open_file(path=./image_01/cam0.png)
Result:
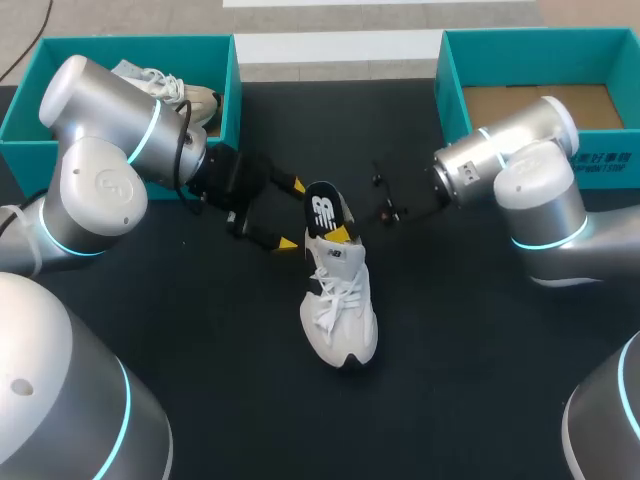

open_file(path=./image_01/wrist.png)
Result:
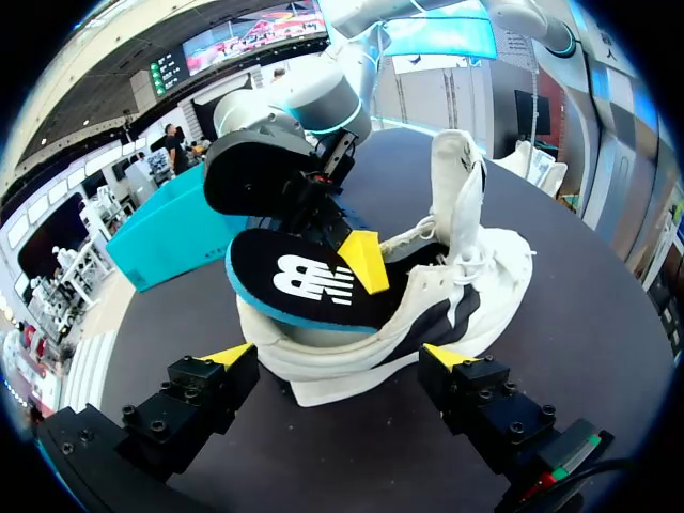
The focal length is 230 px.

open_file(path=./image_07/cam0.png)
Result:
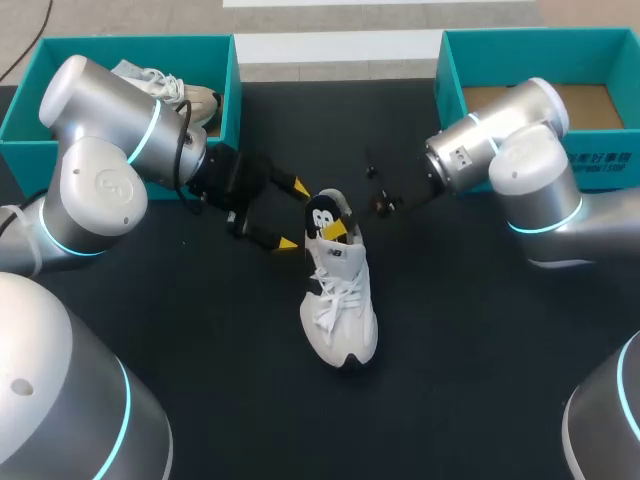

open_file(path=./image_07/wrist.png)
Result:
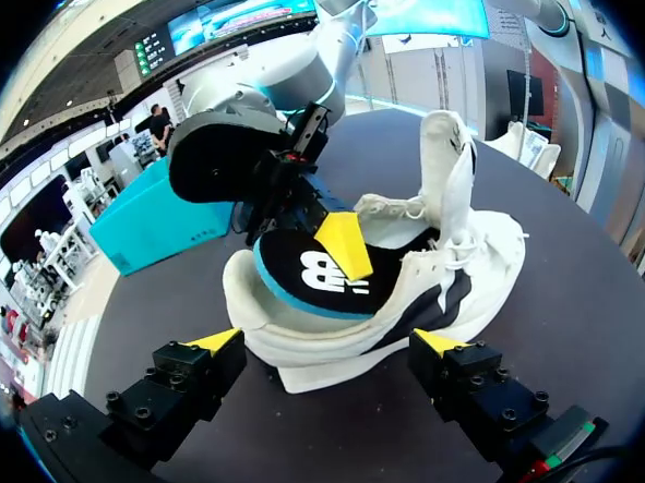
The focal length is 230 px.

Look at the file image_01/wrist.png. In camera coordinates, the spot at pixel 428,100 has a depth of 3.19 m.
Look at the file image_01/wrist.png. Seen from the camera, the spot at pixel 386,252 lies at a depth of 0.18 m.
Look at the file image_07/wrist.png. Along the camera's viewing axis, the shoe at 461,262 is 0.14 m out.
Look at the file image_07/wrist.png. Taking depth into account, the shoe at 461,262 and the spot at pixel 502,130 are 2.16 m apart.
